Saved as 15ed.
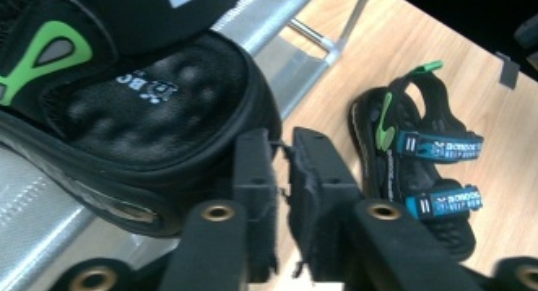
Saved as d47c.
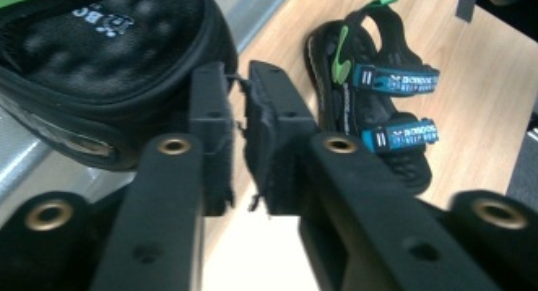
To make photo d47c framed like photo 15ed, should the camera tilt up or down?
Up.
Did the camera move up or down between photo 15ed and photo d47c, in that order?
Down.
